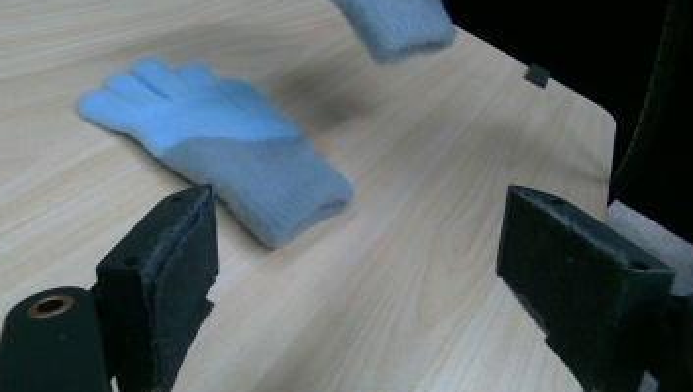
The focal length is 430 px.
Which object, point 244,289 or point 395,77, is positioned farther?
point 395,77

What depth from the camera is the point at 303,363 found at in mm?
149

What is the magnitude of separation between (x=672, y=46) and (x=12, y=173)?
1.147 ft

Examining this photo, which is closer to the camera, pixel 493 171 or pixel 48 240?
pixel 48 240

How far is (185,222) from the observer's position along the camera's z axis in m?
0.08

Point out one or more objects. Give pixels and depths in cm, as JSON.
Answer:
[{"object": "light blue glove", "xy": [218, 144], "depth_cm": 18.9}, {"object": "held glove", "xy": [385, 0], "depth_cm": 17.5}]

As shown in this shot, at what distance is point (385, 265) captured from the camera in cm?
19.3

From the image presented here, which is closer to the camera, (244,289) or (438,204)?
(244,289)

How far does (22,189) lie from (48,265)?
3.8 centimetres

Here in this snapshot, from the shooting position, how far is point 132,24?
25.8 cm

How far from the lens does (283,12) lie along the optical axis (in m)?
0.34

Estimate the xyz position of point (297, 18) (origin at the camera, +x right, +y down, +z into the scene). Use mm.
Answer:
(-40, -143, 338)

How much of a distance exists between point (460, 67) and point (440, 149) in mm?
137

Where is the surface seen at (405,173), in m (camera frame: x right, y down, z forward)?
(0.033, -0.013, 0.245)

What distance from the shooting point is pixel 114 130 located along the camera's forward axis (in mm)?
192

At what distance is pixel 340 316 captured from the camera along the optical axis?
0.549 feet

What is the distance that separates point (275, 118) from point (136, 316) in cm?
16.9

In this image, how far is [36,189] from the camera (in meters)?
0.16
